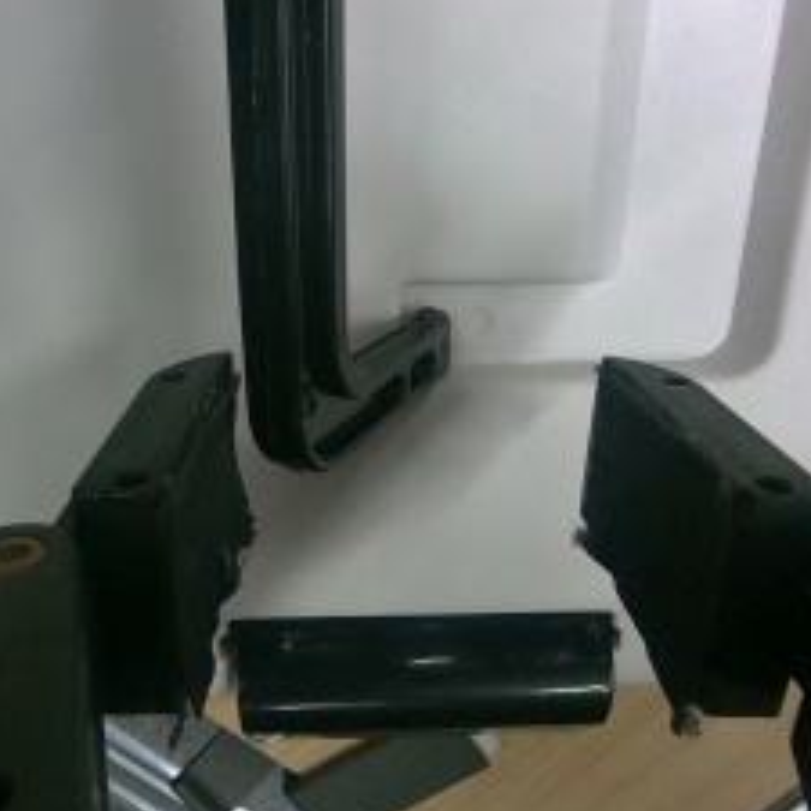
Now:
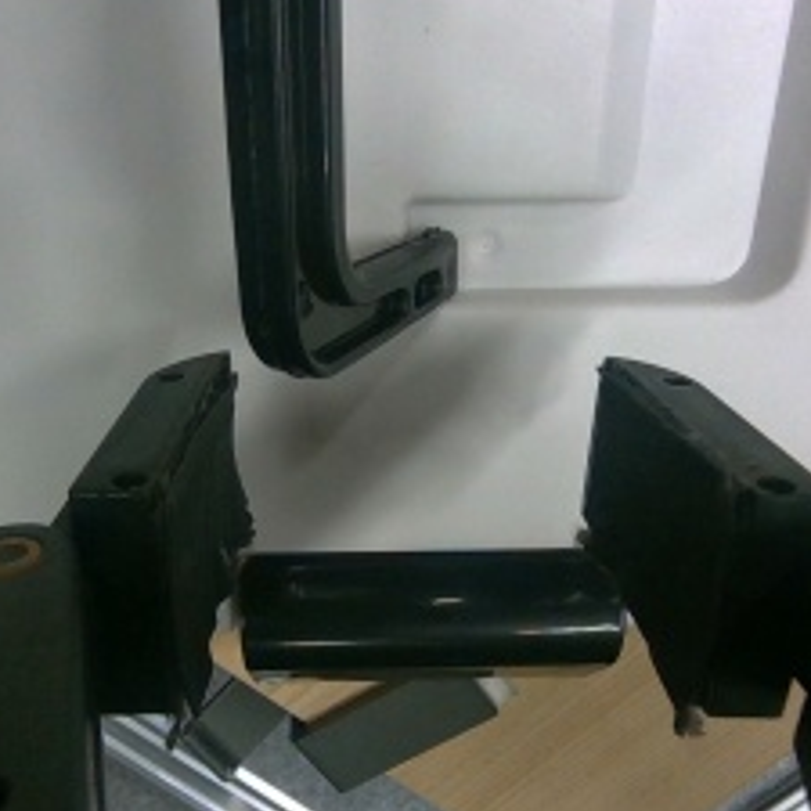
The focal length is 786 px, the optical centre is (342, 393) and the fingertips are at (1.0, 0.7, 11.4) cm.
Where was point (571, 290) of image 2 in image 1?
[563, 362]
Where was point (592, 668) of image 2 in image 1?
[582, 727]
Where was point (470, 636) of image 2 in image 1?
[460, 697]
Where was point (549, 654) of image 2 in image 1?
[539, 714]
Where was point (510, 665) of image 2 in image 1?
[499, 725]
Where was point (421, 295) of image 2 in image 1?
[416, 377]
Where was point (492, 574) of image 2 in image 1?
[482, 634]
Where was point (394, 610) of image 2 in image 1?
[386, 673]
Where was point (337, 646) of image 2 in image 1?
[331, 708]
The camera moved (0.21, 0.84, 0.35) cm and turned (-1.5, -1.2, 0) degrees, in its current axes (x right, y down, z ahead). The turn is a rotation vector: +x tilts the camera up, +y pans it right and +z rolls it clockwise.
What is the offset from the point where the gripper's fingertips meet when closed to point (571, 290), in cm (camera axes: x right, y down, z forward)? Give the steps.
In image 1: (563, 362)
Lens distortion: small
With the camera's turn undone = (563, 362) rotated by (1.5, 1.2, 0) degrees = (581, 341)
Parallax in y = 341 - 290 = 51 px
Pixels from centre = 341 - 393 = -52 px
Depth = (focal length * move down - pixels from centre * move ahead) / parallax = (786 * 0.84 - (-52) * 0.35) / 51 = (660.24 - (-18.2)) / 51 = 678.44 / 51 = 13.3 cm
Right of the camera = (x - centre x) * depth / focal length = (571 - 342) * 13.3 / 786 = 3.9 cm
Down from the camera = (y - centre y) * depth / focal length = (290 - 393) * 13.3 / 786 = -1.7 cm
From the fingertips = (right, down, depth) - fingertips = (3.9, -1.7, 13.3) - (1.0, 0.7, 11.4) = (2.9, -2.4, 1.9) cm
Between the fingers? no
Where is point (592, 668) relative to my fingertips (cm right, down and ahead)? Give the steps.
In image 1: (582, 727)
Lens distortion: small
With the camera's turn undone = (582, 727) rotated by (1.5, 1.2, 0) degrees = (597, 705)
Parallax in y = 705 - 668 = 37 px
Pixels from centre = 705 - 393 = 312 px
Depth = (focal length * move down - pixels from centre * move ahead) / parallax = (786 * 0.84 - 312 * 0.35) / 37 = (660.24 - 109.2) / 37 = 551.04 / 37 = 14.9 cm
Right of the camera = (x - centre x) * depth / focal length = (592 - 342) * 14.9 / 786 = 4.7 cm
Down from the camera = (y - centre y) * depth / focal length = (668 - 393) * 14.9 / 786 = 5.2 cm
From the fingertips = (right, down, depth) - fingertips = (4.7, 5.2, 14.9) - (1.0, 0.7, 11.4) = (3.7, 4.5, 3.5) cm
Between the fingers? no
